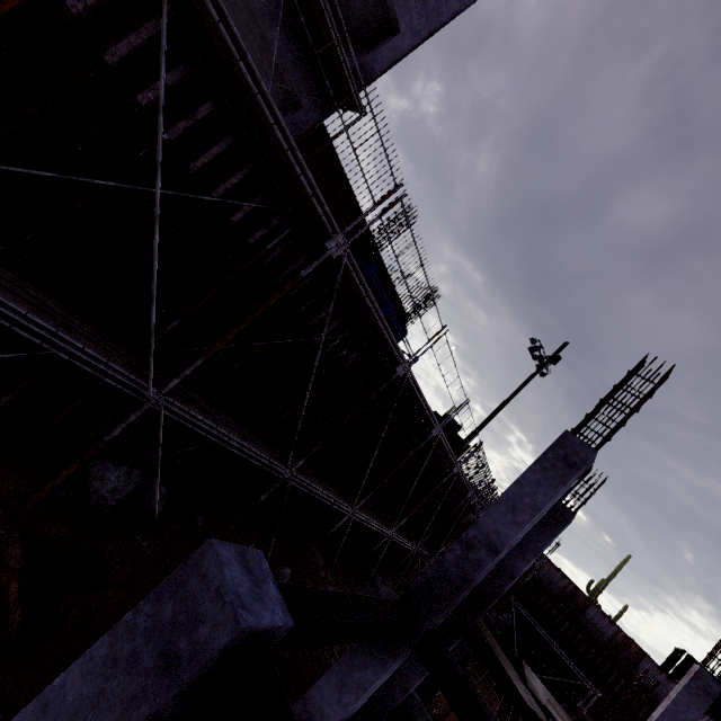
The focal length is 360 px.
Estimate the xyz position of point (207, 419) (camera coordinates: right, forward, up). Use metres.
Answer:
(-2.85, 6.74, -1.11)

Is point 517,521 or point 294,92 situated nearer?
point 517,521

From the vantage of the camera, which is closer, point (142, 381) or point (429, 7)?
point (142, 381)

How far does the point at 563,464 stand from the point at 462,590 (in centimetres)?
276

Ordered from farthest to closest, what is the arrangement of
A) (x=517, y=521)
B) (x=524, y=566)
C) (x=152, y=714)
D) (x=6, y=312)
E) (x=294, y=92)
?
1. (x=294, y=92)
2. (x=524, y=566)
3. (x=517, y=521)
4. (x=6, y=312)
5. (x=152, y=714)

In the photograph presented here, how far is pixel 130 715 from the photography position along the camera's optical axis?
2.02 meters

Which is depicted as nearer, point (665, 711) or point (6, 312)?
point (6, 312)

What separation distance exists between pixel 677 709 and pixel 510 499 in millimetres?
11204

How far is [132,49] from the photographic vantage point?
15.5 ft

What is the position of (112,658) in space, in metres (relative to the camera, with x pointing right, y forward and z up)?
(-1.55, 2.25, -1.86)

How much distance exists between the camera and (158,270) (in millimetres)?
6297

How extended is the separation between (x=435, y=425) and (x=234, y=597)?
10.2 m

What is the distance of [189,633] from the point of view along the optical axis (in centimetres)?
215

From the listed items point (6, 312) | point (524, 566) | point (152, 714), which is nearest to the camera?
point (152, 714)

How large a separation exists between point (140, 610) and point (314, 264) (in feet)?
16.3

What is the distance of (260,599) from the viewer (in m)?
2.41

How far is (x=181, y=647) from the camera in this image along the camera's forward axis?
6.97 feet

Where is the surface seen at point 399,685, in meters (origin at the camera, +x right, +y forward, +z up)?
(1.02, 9.46, -8.53)

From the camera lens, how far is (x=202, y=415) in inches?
263

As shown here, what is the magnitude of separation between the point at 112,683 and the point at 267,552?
1017 centimetres

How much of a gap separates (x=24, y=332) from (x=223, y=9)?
428 centimetres

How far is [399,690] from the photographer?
9.41 m

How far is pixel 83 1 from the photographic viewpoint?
429 centimetres
